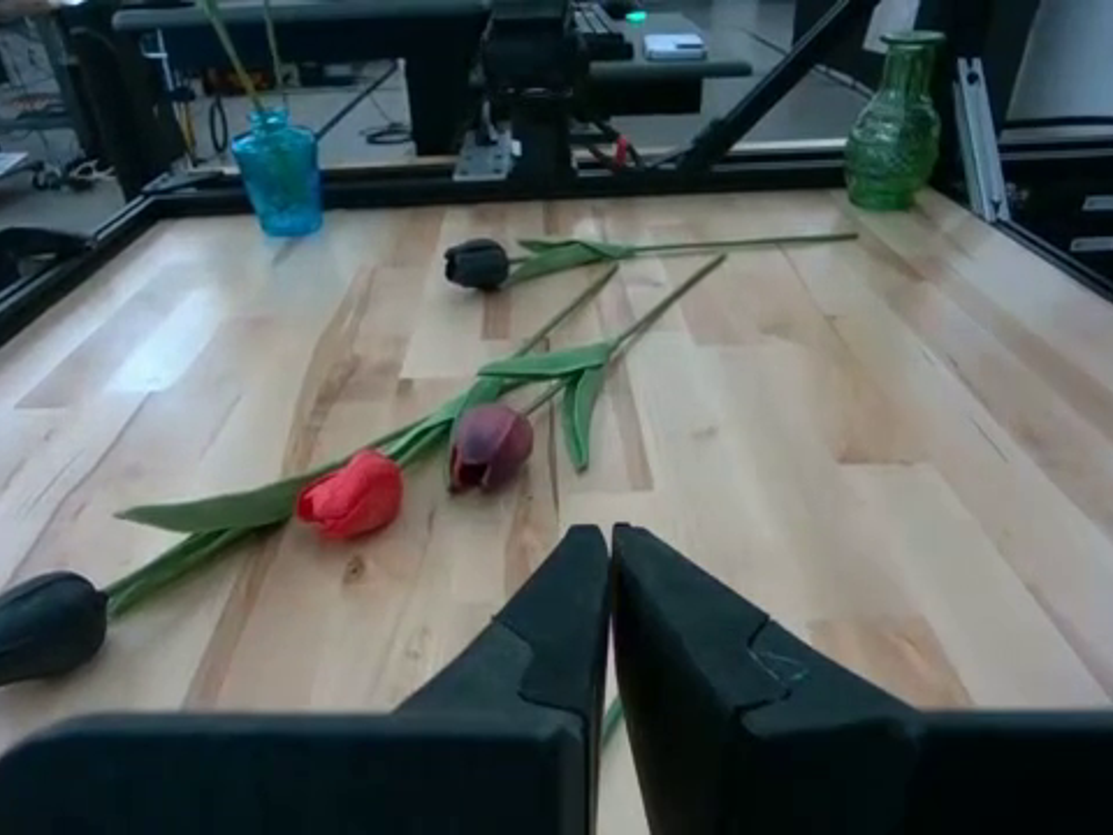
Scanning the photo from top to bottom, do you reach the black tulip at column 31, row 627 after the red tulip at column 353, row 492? yes
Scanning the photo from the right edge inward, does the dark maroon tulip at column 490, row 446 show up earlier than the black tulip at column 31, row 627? yes
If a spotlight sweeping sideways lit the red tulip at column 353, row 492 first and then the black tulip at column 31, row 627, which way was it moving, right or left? left
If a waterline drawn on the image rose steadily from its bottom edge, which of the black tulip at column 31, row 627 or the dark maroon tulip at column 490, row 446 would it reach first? the black tulip
